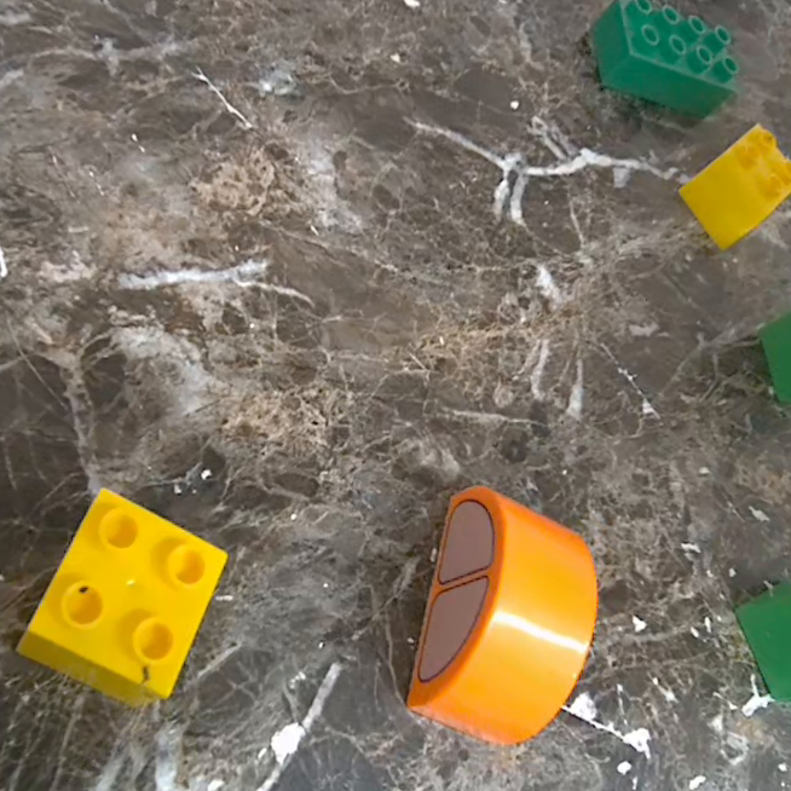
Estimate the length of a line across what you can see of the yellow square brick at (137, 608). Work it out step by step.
Real size ≈ 3.1 cm
Edges: (60, 570), (195, 637)
Size in the image = √((195 - 60)² + (637 - 570)²) = 151 px
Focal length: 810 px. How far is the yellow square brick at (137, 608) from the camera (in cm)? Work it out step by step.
Depth = focal length · real size / size in the image = 810 · 3.1 / 151 = 16.6 cm
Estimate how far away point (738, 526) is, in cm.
30.7
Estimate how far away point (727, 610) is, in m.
0.29
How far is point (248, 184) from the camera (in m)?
0.26
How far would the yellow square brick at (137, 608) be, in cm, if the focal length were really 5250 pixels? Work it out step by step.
Depth = focal length · real size / size in the image = 5250 · 3.1 / 151 = 107.8 cm
